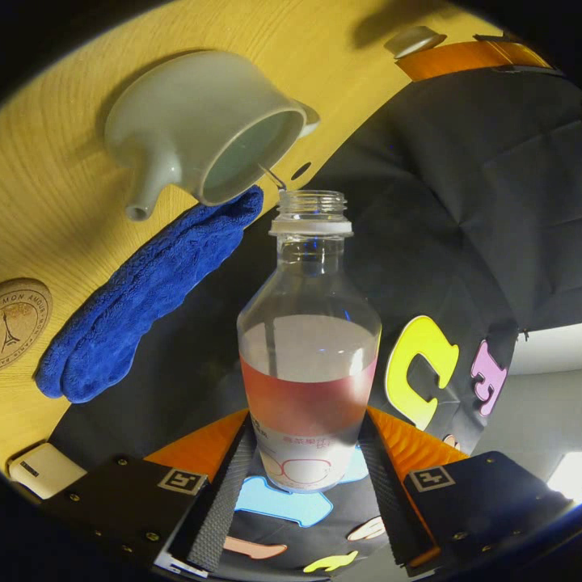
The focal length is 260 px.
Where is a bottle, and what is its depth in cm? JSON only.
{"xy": [308, 320], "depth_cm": 8.6}
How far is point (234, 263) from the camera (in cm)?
52.9
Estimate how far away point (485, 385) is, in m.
0.864
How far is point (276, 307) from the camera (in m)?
0.090
